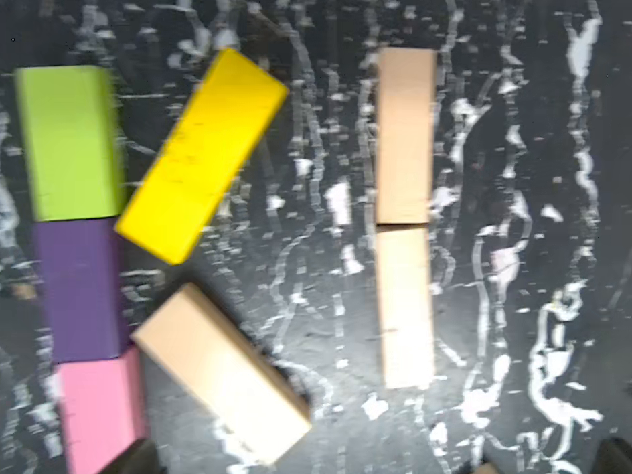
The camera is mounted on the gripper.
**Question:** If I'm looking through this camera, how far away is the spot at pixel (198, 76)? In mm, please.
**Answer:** Close to 216mm.

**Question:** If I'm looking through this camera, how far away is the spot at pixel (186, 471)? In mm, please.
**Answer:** Close to 253mm.

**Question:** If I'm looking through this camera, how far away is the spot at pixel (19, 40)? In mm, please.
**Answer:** Close to 215mm.

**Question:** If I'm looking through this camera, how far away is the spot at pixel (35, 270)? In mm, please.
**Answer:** Close to 235mm.

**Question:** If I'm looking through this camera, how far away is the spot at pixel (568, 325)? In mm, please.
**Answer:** Close to 232mm.

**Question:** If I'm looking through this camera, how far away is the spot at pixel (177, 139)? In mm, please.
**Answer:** Close to 207mm.

